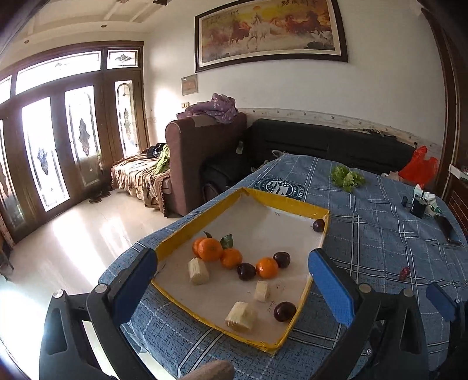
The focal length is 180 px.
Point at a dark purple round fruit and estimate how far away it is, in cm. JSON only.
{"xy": [246, 271], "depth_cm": 24.6}
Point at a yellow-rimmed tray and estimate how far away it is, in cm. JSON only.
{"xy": [265, 223], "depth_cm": 38.0}
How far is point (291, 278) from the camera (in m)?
0.250
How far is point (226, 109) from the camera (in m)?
1.422
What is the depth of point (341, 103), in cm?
133.4
